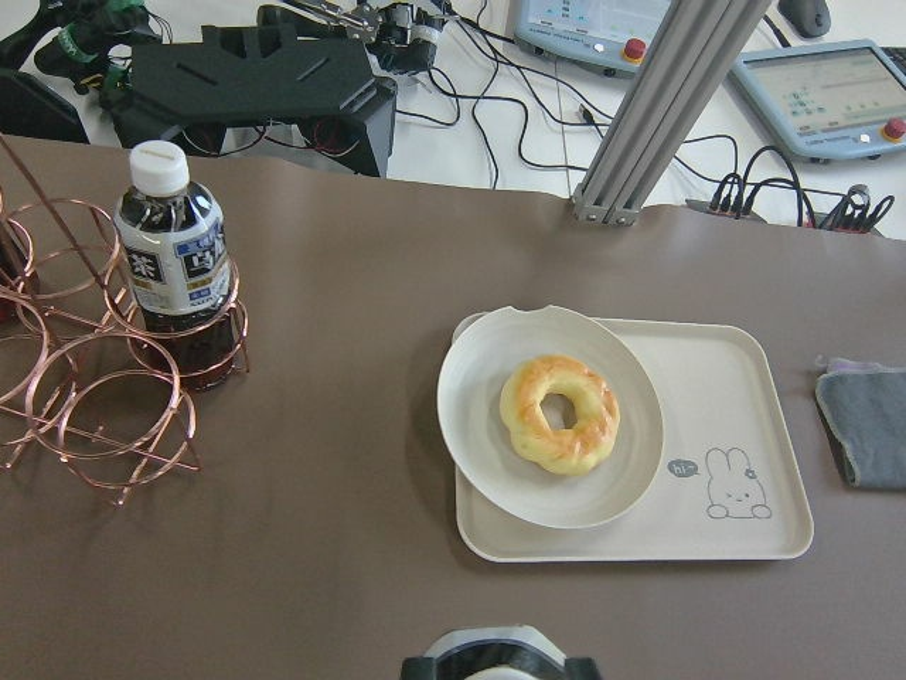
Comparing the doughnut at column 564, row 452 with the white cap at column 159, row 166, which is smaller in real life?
white cap
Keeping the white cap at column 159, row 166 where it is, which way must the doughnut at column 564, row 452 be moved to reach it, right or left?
left
